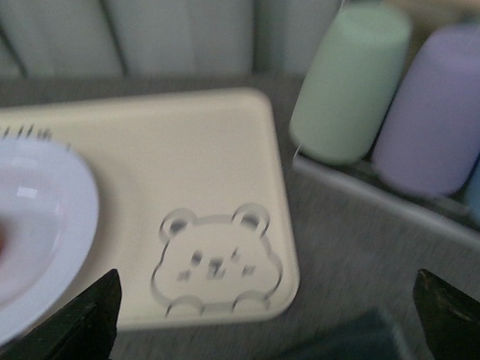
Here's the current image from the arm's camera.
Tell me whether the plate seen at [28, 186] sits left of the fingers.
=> yep
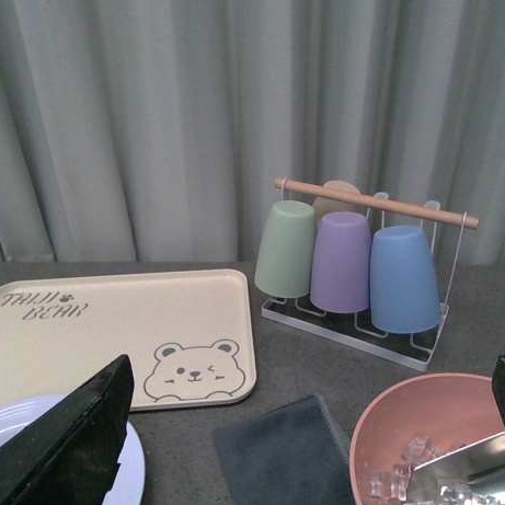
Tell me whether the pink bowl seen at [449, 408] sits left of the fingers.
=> nope
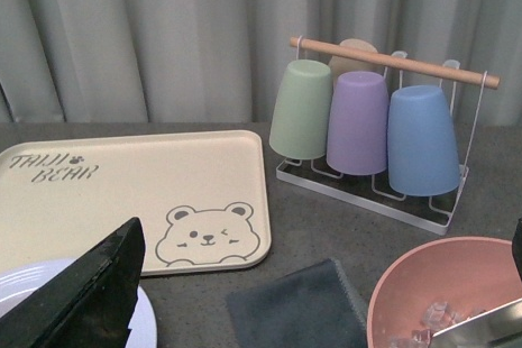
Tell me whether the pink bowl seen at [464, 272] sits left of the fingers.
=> nope
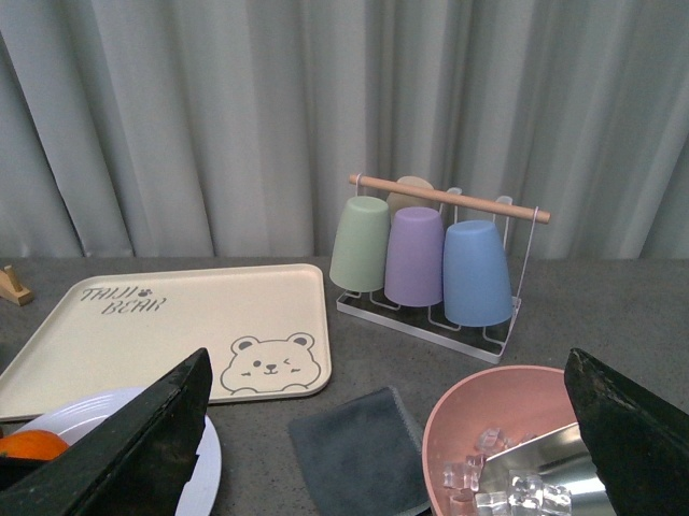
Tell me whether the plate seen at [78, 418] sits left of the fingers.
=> yep
